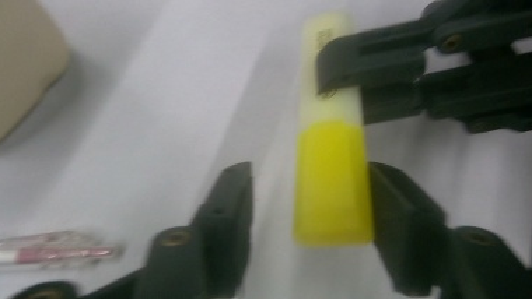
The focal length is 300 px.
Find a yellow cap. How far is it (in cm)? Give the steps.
Pixel: (333, 183)
Opposite edges: (298, 129), (363, 129)
Span in the image = 363 - 298 = 65 px
Real span ≈ 2.0 cm
Distance from the camera = focal length · real span / span in the image = 300 · 2.0 / 65 = 9.2 cm
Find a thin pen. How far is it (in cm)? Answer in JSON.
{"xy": [49, 250], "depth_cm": 13.2}
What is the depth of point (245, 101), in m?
0.174
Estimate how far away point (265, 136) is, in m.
0.169
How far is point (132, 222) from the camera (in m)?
0.148
